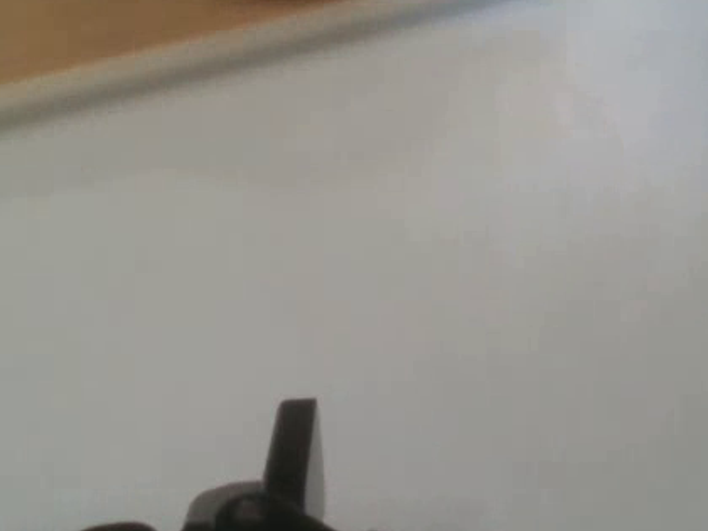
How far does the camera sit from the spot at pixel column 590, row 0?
Around 35.2 centimeters.

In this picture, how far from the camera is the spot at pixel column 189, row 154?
Around 34.1 centimeters.

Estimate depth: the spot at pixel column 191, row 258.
Around 33.9 centimeters.

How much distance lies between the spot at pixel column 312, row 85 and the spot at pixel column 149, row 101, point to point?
Around 5.5 centimeters.

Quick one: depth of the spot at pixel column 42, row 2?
Around 33.9 centimeters.

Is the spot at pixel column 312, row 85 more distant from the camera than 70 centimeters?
No.

